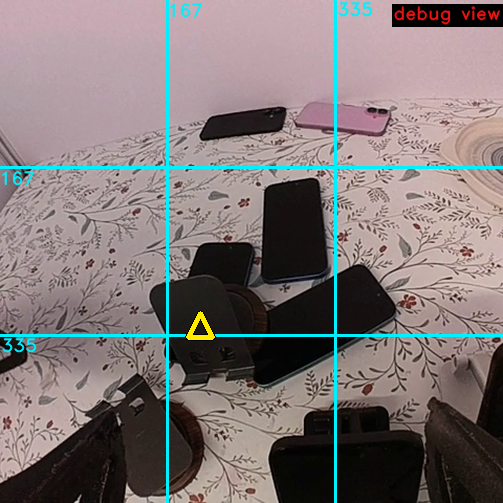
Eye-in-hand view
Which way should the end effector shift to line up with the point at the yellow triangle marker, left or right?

Left.

